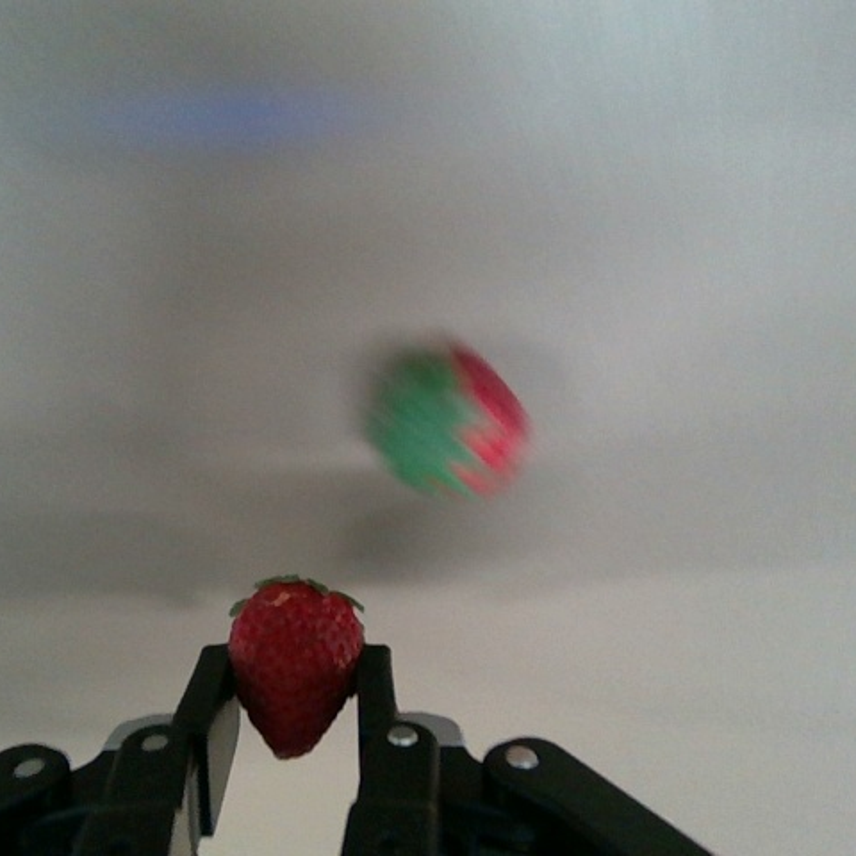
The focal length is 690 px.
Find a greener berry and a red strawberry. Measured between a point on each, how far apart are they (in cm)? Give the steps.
Greener berry: at (450, 421), depth ≈ 15.0 cm
Red strawberry: at (296, 662), depth ≈ 13.8 cm
Offset in the image plane ≈ 5.8 cm
Depth offset = 15.0 - 13.8 = 1.2 cm
Straight-line distance = sqrt(offset in the image plane^2 + depth offset^2) = sqrt(5.8^2 + 1.2^2) = 5.9 cm
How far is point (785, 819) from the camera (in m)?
0.255
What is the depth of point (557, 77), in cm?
13.4
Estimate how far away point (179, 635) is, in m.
0.214
